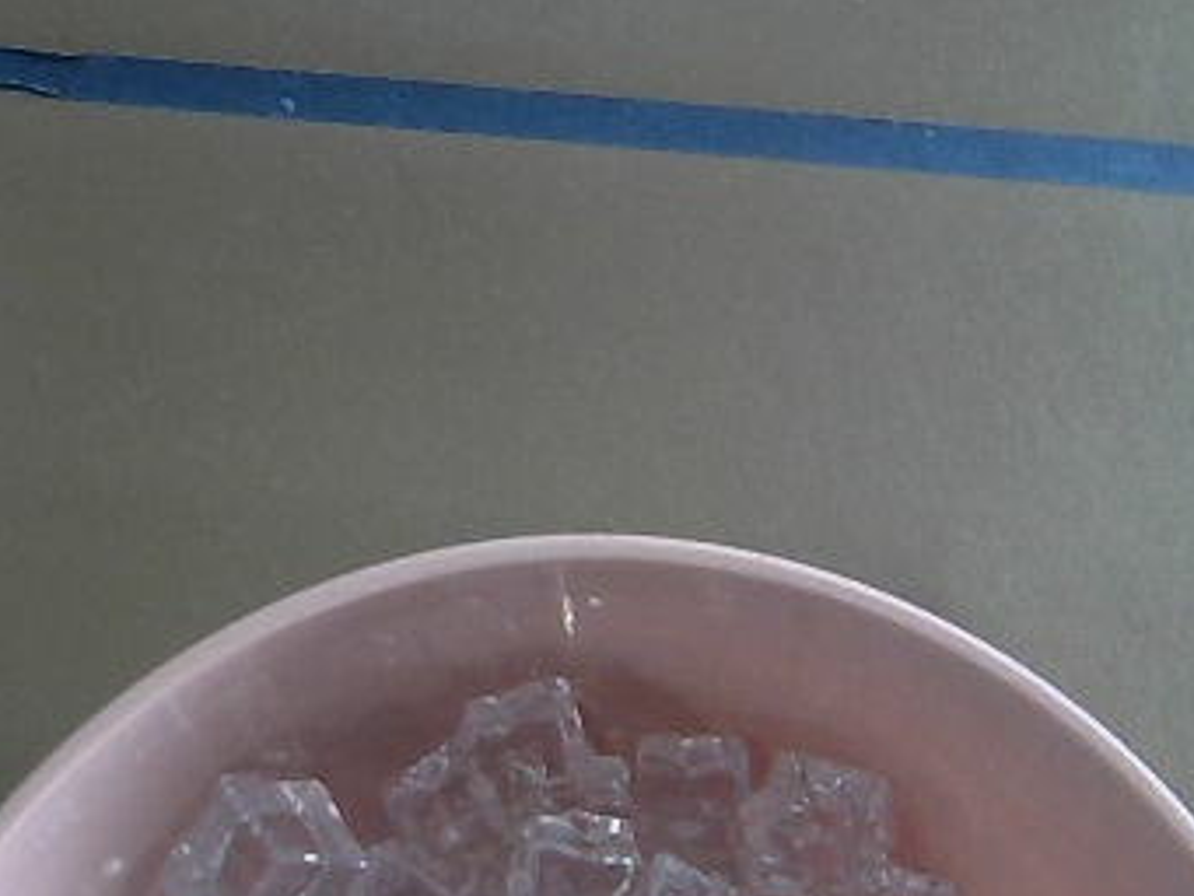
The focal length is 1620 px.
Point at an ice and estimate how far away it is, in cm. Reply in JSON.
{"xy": [267, 866], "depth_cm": 26.7}
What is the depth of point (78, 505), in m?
0.31
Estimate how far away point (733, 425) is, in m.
0.32
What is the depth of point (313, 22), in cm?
32.6
